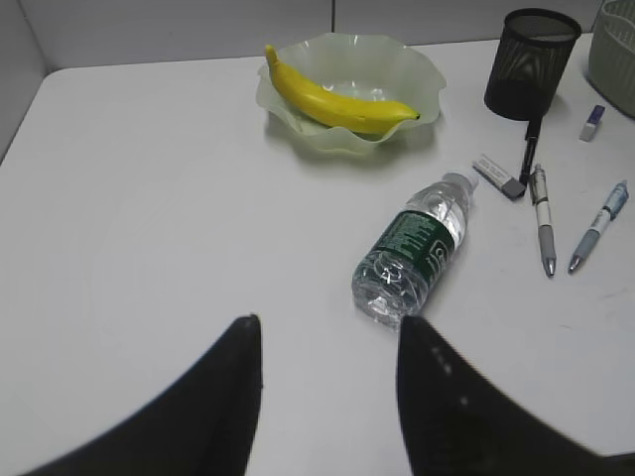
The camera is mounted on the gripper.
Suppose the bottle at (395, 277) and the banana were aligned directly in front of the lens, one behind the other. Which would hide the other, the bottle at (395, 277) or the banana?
The bottle.
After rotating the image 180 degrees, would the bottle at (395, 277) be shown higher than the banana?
Yes.
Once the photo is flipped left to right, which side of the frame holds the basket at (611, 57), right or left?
Left.
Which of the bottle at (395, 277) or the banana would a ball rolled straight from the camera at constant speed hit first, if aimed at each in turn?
The bottle.
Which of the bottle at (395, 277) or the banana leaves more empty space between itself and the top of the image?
The bottle.
